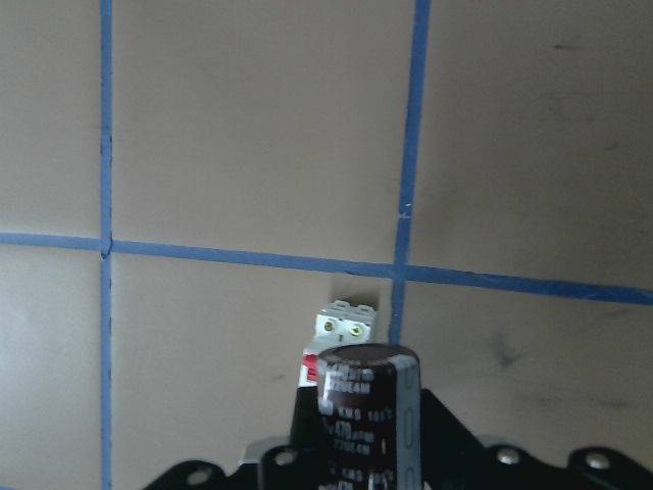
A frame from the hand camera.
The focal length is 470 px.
Question: what depth is the surface at x=534, y=344 at
[centimeters]
Answer: 32.6 cm

Question: Need depth of the surface at x=604, y=147 from the camera. [centimeters]
Answer: 30.3 cm

Question: how far apart the surface at x=404, y=20 and the surface at x=604, y=147
[centimeters]
Answer: 15.5 cm

Question: Is the surface at x=452, y=326 more distant from the camera than 50 cm?
Answer: no

Question: camera to the surface at x=245, y=462 distance pls
[centimeters]
Answer: 11.7 cm

Question: How far away does the surface at x=248, y=453 sit from the point where this was shot in centimeters?
Answer: 12.1 cm

Question: Say the depth of the surface at x=296, y=92. [centimeters]
Answer: 33.9 cm

